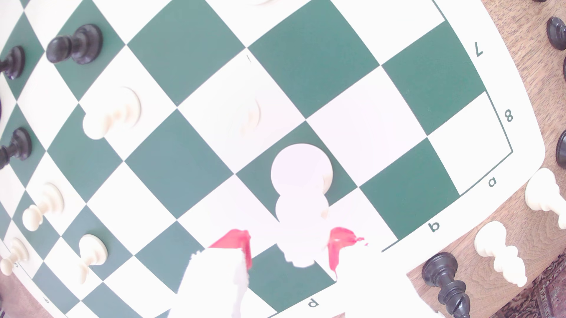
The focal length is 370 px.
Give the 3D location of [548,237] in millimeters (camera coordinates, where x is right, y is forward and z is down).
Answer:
(158, 171, 45)

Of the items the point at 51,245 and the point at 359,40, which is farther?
the point at 51,245

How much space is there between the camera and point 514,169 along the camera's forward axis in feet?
0.49

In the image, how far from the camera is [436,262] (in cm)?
16.3

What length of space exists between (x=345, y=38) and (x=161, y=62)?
72mm

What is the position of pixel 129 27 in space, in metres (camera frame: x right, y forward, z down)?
(-0.068, 0.122, -0.056)

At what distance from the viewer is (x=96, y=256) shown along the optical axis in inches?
6.07

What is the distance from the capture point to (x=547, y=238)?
0.561 feet

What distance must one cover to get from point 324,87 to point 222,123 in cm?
4.2

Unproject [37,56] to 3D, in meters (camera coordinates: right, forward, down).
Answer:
(-0.126, 0.121, -0.053)

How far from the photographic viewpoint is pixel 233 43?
127mm

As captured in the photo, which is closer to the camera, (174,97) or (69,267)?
(174,97)

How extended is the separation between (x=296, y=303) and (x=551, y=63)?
182 mm

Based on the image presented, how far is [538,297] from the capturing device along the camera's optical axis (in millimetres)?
1213

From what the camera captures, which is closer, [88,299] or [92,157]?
[92,157]

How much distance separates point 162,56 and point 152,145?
37 millimetres

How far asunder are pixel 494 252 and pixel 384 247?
59 mm

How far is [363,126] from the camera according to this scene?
0.14 m

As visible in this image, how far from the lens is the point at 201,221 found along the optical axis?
0.508 ft

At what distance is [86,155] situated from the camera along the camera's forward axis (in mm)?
142

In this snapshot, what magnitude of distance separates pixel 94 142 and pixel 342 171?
110 mm
